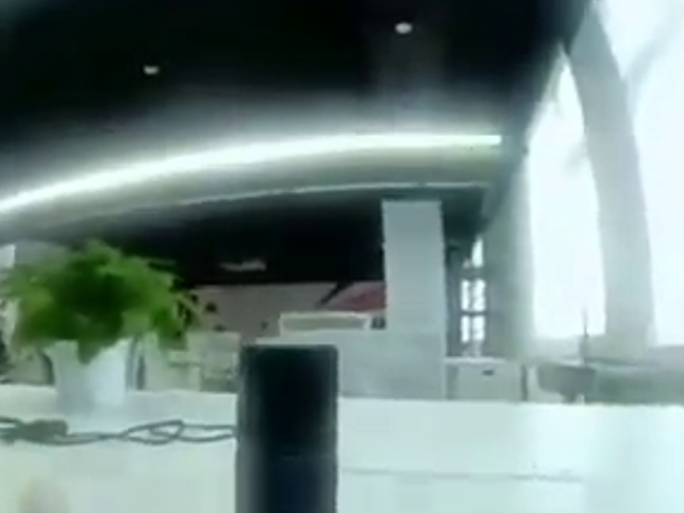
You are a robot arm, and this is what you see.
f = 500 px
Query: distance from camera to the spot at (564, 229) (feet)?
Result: I'd estimate 10.1 ft.
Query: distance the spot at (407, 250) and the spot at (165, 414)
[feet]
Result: It's about 14.1 ft.
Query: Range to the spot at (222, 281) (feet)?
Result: Depth: 16.1 ft.
